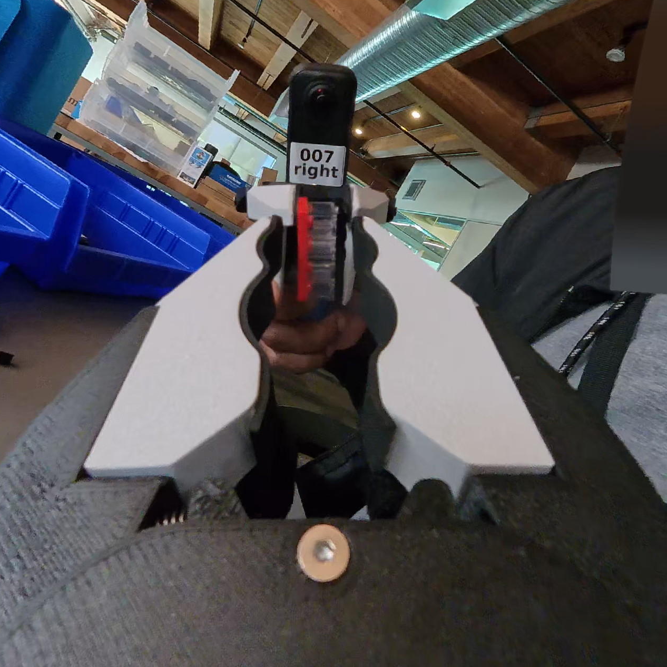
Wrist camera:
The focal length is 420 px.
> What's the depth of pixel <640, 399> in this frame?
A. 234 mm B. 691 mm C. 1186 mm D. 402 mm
A.
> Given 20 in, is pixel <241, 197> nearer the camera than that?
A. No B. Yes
B.
